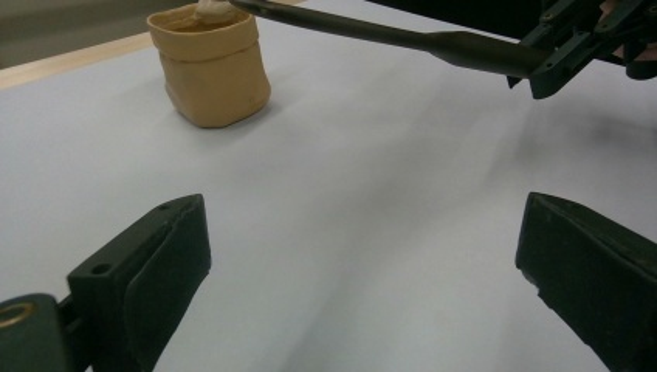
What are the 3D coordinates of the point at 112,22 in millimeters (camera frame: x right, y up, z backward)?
(-849, 642, -1306)

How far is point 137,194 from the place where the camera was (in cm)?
22.1

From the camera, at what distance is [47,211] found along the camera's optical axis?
0.674 ft

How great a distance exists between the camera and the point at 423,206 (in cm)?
22.9

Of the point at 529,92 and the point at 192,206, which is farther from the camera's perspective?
the point at 529,92

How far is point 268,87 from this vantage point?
296mm

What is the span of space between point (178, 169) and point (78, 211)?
65mm

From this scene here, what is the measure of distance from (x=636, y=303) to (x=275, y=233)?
16.9 centimetres

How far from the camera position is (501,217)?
226 millimetres

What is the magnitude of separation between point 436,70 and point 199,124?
269 millimetres

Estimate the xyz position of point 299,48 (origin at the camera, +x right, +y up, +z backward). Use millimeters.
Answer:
(-35, 166, -405)

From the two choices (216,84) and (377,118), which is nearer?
(216,84)

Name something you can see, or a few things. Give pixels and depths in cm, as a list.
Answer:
- cup (211,65): 24.0 cm

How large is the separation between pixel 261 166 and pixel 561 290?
0.203 meters

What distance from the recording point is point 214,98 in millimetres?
256

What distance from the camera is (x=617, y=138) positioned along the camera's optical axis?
0.305 metres

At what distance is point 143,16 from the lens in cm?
138.9
